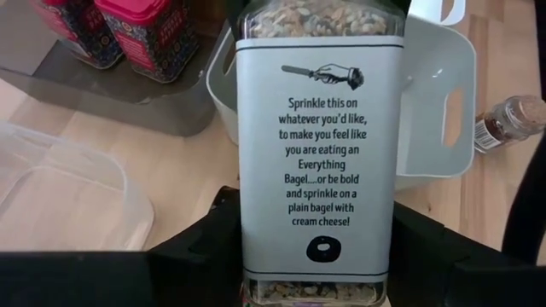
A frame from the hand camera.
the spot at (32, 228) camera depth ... 216 millimetres.
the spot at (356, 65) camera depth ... 65 millimetres.
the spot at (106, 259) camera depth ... 35 millimetres.
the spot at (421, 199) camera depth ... 257 millimetres.
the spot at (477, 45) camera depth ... 342 millimetres.
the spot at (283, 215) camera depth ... 73 millimetres.
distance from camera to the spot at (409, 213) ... 82 millimetres.
